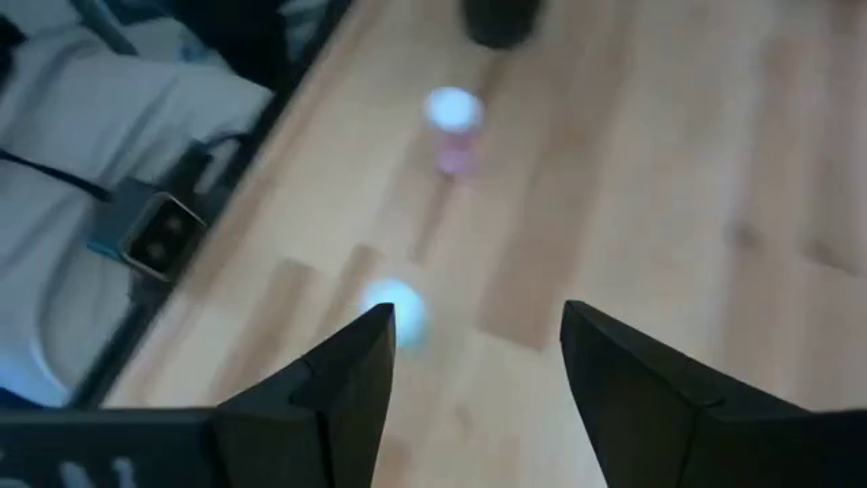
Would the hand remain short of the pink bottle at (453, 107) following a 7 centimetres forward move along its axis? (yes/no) yes
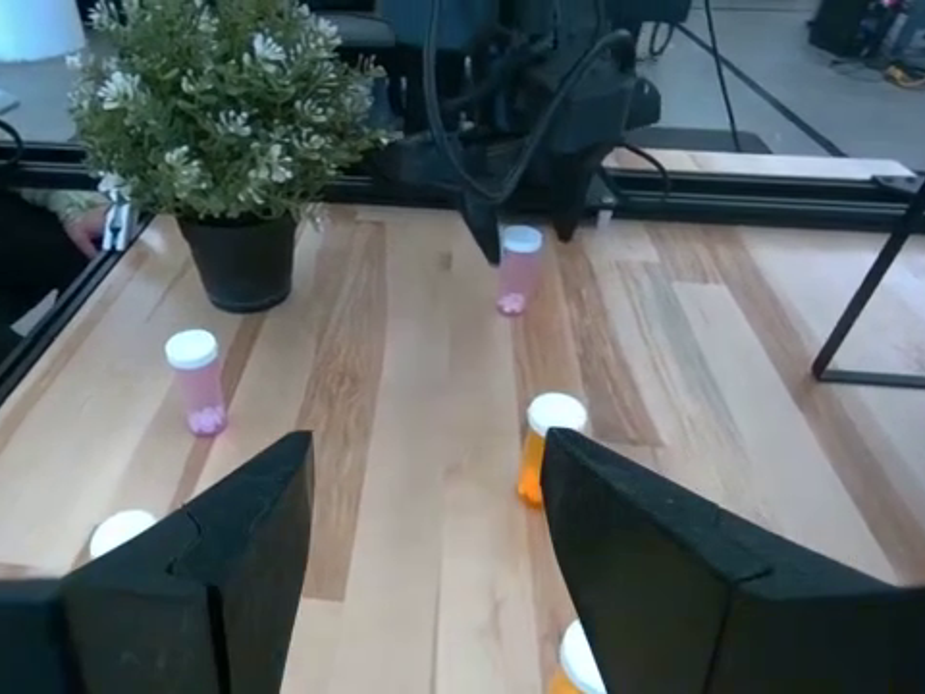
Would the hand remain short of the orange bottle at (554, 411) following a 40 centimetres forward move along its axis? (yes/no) no
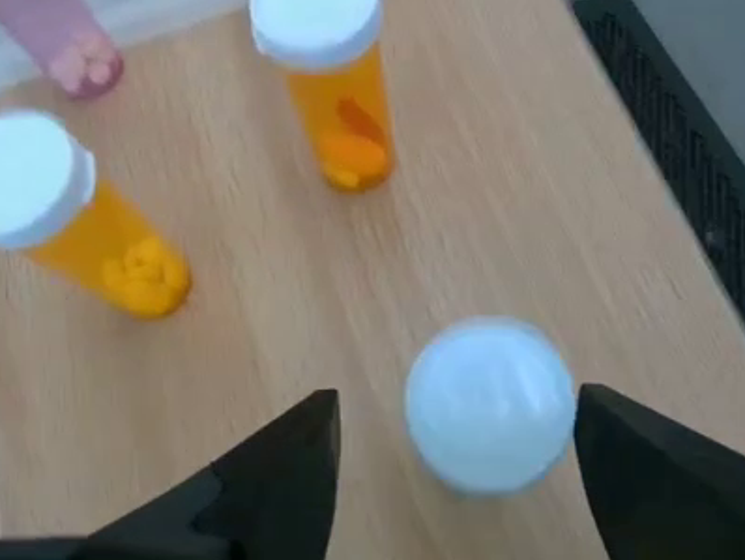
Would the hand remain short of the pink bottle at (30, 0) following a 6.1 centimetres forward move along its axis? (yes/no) yes
